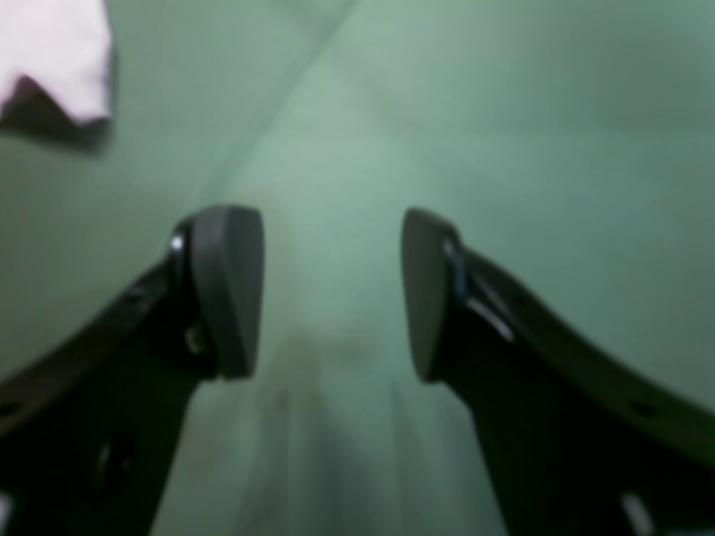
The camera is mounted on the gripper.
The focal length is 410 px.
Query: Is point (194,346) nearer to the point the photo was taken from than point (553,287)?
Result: yes
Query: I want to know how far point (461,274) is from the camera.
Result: ~8.4 cm
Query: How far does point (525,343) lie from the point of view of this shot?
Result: ~6.9 cm
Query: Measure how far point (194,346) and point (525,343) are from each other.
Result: ~6.6 cm
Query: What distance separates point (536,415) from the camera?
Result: ~6.8 cm
